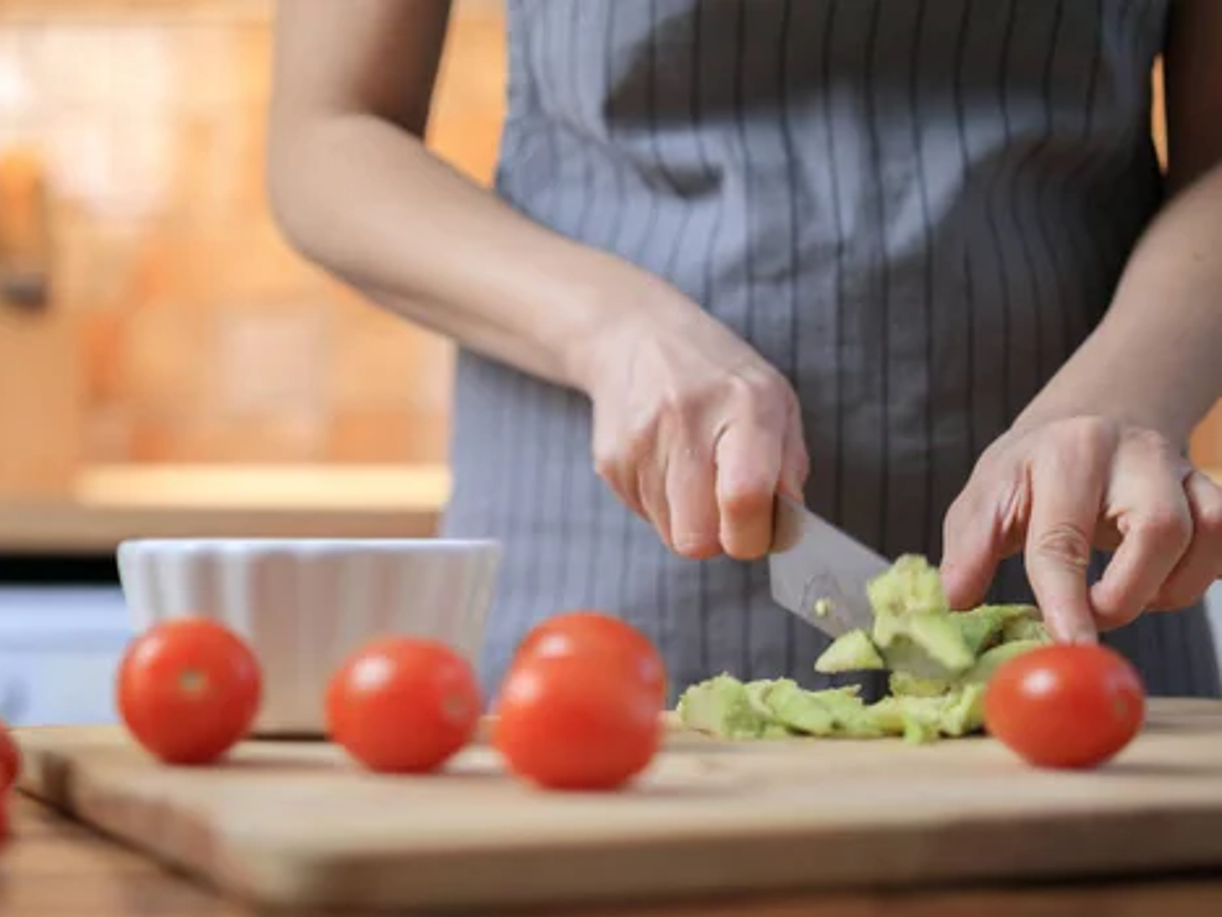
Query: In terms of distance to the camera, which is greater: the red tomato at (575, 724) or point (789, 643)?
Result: point (789, 643)
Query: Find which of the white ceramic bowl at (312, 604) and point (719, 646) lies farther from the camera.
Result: point (719, 646)
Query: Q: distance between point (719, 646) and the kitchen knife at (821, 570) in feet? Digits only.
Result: 0.4
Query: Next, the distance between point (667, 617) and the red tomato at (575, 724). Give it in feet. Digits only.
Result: 1.2
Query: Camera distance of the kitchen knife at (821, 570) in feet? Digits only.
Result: 3.9
